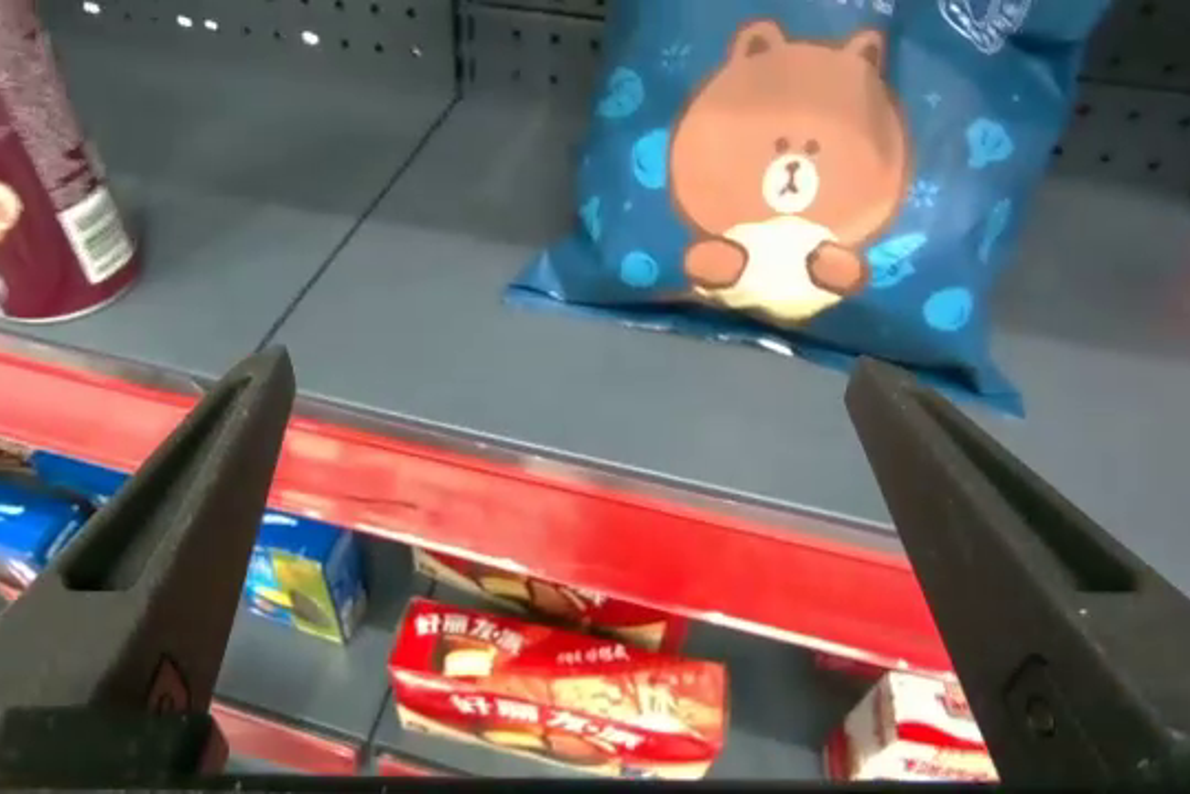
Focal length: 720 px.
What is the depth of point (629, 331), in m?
0.319
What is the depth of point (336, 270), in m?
0.343
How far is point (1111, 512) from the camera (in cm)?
26.2
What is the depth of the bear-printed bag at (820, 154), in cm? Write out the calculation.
True size ~ 17.0 cm
Opposite edges: (595, 105), (1027, 199)
Size in pixels = sqrt((1027 - 595)**2 + (199 - 105)**2) = 442 px
Depth = focal length * true size / size in pixels = 720 * 17.0 / 442 = 27.7 cm
